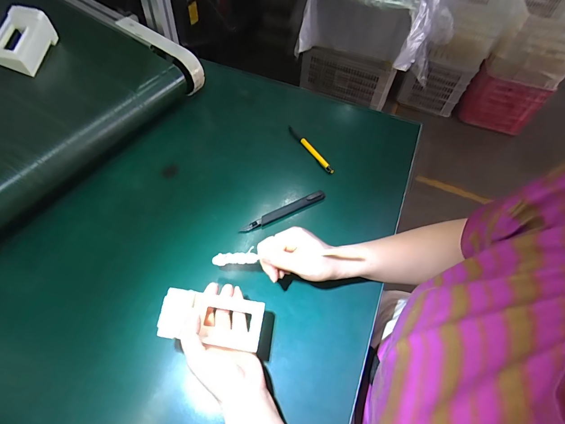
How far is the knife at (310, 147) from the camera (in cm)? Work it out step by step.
Opposite edges: (288, 126), (333, 173)
Actual span across the view ≈ 12.5 cm
Span in pixels = sqrt((333 - 288)^2 + (173 - 126)^2) = 65 px
Focal length ≈ 310 px
Depth = focal length * actual span / span in pixels = 310 * 12.5 / 65 = 59.6 cm
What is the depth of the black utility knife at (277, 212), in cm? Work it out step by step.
Opposite edges: (239, 231), (324, 193)
Actual span across the view ≈ 15.4 cm
Span in pixels = sqrt((324 - 239)^2 + (231 - 193)^2) = 93 px
Depth = focal length * actual span / span in pixels = 310 * 15.4 / 93 = 51.3 cm
